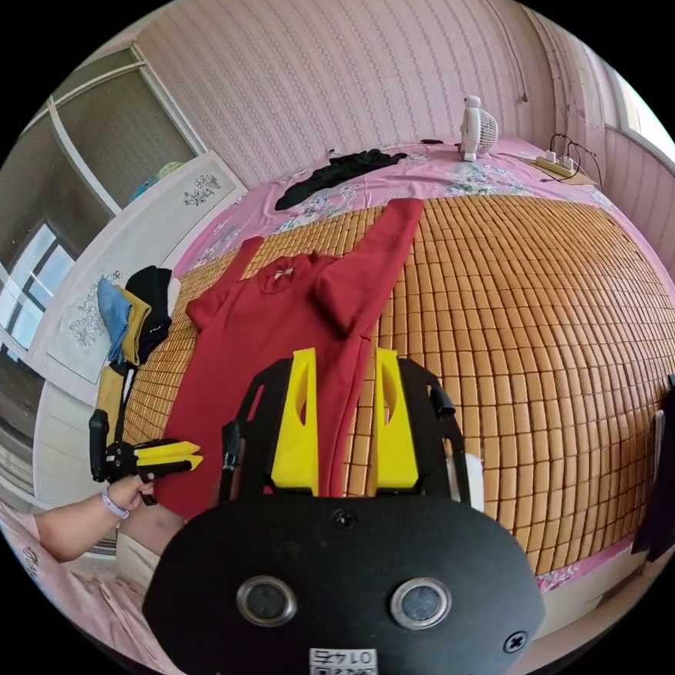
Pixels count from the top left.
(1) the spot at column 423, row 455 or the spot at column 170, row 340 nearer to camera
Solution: spot at column 423, row 455
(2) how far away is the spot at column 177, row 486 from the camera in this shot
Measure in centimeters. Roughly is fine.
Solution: 31
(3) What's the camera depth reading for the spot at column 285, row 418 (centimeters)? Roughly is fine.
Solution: 8
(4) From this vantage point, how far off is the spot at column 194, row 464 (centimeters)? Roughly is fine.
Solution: 31
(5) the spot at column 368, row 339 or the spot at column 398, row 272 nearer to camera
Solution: spot at column 368, row 339
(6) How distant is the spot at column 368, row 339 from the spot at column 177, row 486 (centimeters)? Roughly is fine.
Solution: 49
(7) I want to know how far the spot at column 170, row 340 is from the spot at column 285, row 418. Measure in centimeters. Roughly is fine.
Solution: 85
